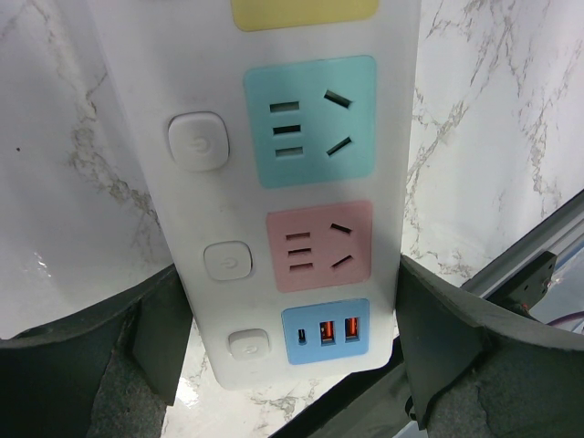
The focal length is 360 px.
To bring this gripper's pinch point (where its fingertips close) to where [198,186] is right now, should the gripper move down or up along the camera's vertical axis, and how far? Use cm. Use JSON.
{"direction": "up", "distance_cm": 2.8}

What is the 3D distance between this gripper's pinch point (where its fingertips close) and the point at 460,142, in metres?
0.135

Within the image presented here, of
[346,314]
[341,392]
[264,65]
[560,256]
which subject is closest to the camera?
[264,65]

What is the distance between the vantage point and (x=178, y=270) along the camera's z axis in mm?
117

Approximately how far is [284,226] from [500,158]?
20.2cm

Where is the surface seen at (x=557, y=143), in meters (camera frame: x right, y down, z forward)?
(0.207, -0.061, 0.281)

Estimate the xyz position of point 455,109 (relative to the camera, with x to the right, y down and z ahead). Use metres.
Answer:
(0.088, -0.062, 0.198)

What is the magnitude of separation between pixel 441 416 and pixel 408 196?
0.133 metres

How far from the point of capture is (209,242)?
11.1 cm

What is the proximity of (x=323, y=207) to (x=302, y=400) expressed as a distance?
0.191m

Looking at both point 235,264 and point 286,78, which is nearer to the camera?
point 286,78

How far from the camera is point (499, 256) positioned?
32.1cm

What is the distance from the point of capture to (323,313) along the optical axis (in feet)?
0.437

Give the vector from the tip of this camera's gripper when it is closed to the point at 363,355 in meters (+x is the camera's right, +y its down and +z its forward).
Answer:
(0.030, 0.038, 0.001)

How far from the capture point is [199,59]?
84 millimetres

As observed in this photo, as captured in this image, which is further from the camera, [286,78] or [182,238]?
[182,238]

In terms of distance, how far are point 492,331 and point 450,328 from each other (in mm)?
19

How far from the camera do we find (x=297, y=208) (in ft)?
0.355

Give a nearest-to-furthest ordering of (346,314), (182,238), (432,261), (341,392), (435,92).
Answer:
(182,238)
(346,314)
(435,92)
(432,261)
(341,392)

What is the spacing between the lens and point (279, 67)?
0.286 ft

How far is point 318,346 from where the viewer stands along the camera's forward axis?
14.3 centimetres

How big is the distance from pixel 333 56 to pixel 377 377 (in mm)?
276

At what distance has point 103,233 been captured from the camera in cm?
12.7

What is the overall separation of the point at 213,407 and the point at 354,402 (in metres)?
0.136

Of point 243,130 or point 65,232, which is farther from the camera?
point 65,232

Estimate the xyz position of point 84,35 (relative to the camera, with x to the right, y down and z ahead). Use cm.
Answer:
(-6.0, -5.3, 10.0)

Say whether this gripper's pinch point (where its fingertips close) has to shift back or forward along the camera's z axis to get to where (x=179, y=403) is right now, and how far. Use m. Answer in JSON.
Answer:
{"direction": "forward", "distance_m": 0.037}
